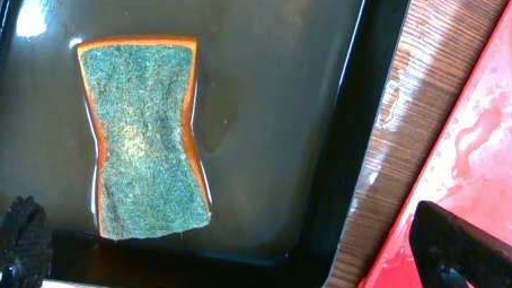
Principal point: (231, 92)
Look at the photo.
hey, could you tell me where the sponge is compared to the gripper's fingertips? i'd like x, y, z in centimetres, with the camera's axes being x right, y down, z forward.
-4.0, -4.4, 6.9
